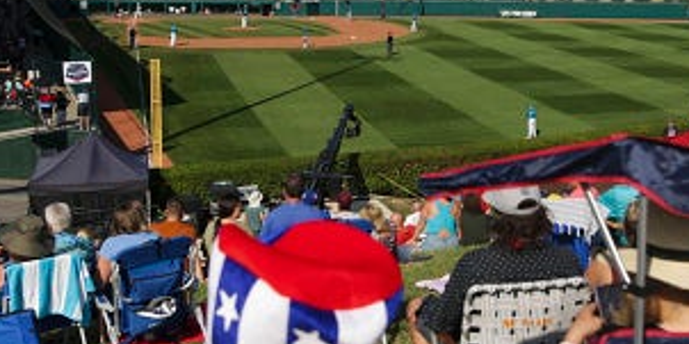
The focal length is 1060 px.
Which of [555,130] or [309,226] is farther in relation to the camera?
[555,130]

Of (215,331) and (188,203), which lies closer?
(215,331)

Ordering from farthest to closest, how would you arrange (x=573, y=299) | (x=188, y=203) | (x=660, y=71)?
(x=660, y=71), (x=188, y=203), (x=573, y=299)

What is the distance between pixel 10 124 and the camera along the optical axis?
2484cm

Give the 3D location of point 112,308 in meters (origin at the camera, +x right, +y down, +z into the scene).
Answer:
(-1.75, 1.03, 8.10)

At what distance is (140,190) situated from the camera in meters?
16.8

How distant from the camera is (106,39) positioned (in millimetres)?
49230

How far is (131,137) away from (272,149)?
14.4 ft

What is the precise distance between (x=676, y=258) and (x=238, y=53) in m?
42.1

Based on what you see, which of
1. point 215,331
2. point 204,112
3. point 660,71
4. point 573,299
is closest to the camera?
point 215,331

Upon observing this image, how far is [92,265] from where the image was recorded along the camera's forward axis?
8459 millimetres

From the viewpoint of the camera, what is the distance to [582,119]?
31811mm

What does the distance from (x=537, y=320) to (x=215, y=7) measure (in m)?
61.8

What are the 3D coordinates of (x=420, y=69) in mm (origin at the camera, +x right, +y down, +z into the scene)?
(3005, -4031, 41290)

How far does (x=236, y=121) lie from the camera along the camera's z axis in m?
30.8

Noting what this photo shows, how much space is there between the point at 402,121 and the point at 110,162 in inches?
604

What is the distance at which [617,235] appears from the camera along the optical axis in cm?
888

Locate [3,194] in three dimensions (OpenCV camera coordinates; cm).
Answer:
(-713, 47, 2247)

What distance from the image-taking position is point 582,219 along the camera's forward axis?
9197 millimetres

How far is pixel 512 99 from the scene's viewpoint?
3530 centimetres

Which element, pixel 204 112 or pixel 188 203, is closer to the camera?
pixel 188 203

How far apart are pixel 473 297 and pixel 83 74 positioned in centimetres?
2127

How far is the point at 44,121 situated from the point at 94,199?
28.1 feet
